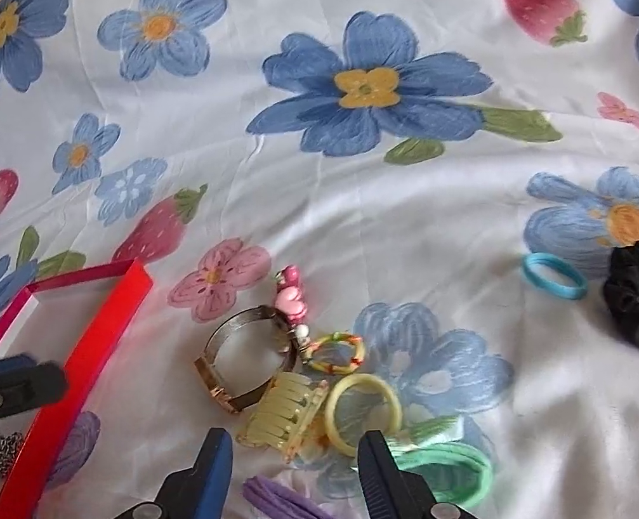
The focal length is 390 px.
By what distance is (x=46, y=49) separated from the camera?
16.67 inches

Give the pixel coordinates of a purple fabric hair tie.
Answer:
[302, 515]

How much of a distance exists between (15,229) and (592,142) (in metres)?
0.764

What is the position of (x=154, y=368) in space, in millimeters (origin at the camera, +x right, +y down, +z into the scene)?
(-105, 67, 226)

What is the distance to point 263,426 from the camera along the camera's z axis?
151 millimetres

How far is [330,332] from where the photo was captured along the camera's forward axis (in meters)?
0.209

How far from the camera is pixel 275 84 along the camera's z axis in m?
0.468

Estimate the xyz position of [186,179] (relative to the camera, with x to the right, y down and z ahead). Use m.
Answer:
(-0.142, -0.092, 0.406)

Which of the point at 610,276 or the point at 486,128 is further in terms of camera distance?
the point at 486,128

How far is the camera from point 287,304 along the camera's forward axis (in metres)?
0.223

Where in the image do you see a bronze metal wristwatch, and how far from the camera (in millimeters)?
(235, 362), 211 millimeters

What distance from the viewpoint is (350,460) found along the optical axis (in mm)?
152

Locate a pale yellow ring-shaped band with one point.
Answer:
(362, 413)

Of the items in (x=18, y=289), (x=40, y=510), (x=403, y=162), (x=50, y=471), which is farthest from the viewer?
(x=18, y=289)

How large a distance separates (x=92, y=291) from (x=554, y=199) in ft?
1.299

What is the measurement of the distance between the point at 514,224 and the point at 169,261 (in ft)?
0.871

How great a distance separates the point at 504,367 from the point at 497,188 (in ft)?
0.494

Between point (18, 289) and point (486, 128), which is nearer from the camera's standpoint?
point (486, 128)

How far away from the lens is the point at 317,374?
19.0 centimetres

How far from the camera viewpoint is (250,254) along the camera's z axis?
279 millimetres
